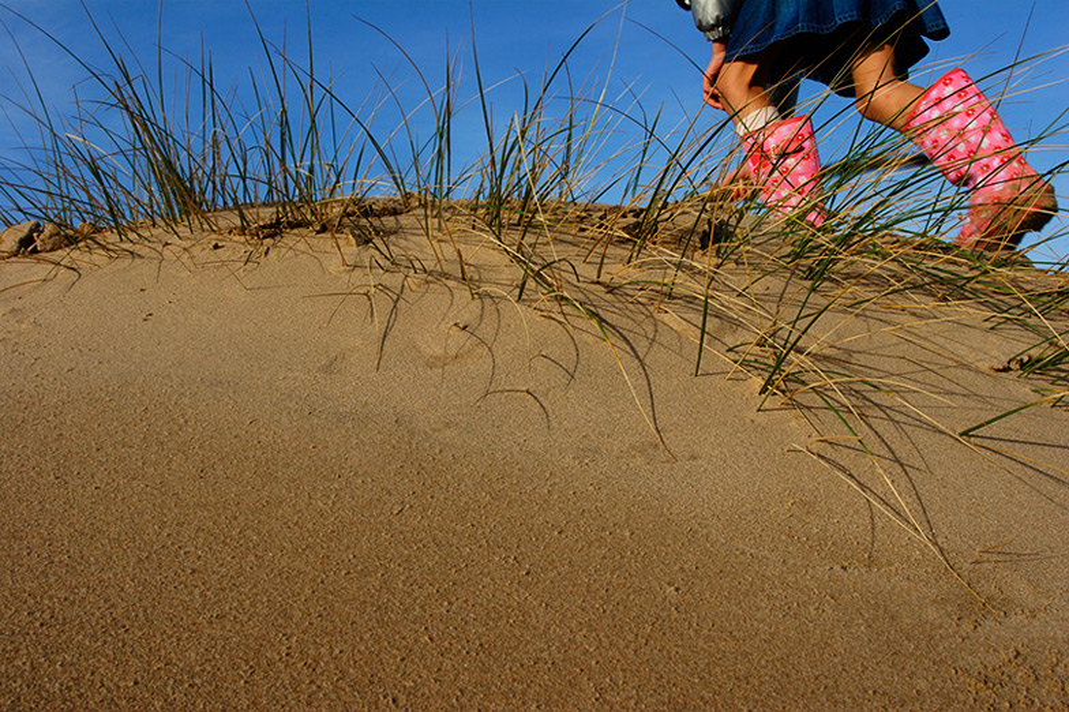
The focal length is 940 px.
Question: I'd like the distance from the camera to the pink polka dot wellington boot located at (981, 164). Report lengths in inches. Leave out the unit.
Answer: 47.7

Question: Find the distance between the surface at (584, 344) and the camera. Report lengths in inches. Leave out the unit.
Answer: 36.4

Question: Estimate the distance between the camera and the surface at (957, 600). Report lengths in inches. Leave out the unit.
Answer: 28.5

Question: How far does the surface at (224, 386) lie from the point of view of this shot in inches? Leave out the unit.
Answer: 34.4

